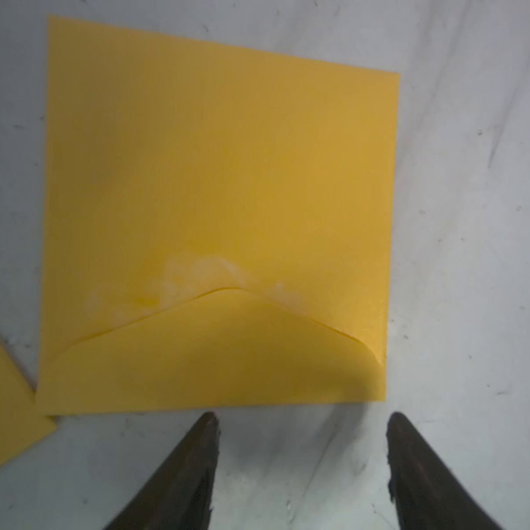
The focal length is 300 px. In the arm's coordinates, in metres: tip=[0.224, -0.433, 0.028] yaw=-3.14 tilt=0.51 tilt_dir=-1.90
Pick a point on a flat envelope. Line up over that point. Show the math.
Flat envelope: pixel (220, 183)
Spot straight below the gripper: (301, 413)
Gap right in the image: about -0.027 m
Gap up in the image: about 0.074 m
Image right, in the arm's axes = (cos(yaw), sin(yaw)) = (cos(-3.14), sin(-3.14)) = (-1.000, -0.002)
Image up, in the arm's axes = (-sin(yaw), cos(yaw)) = (0.002, -1.000)
Move = gap right * image right + gap up * image up = -0.027 * (-1.000, -0.002) + 0.074 * (0.002, -1.000) = (0.027, -0.074) m
Target = tip + move = (0.224, -0.433) + (0.027, -0.074) = (0.251, -0.507) m
Length of the move = sqrt(0.027^2 + (-0.074)^2) = 0.079 m
Already lined up (within 0.02 m)? 0.079 >= 0.02, so no
